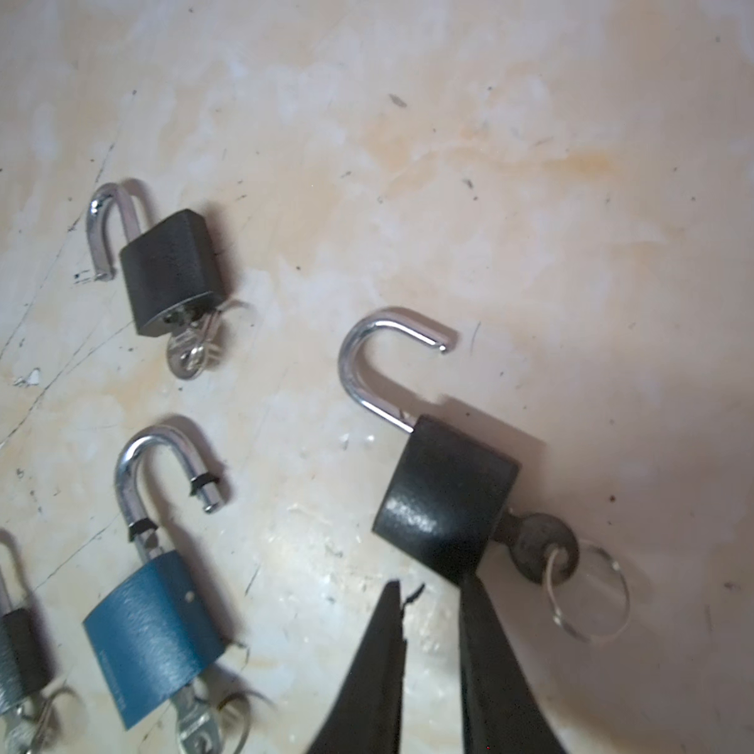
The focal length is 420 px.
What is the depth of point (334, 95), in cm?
13.2
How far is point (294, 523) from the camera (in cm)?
12.8
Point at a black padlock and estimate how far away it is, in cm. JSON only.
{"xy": [169, 262], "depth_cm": 13.2}
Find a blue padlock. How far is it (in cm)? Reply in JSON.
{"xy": [157, 639], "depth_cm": 12.4}
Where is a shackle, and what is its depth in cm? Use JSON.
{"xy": [396, 320], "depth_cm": 12.0}
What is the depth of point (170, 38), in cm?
15.4
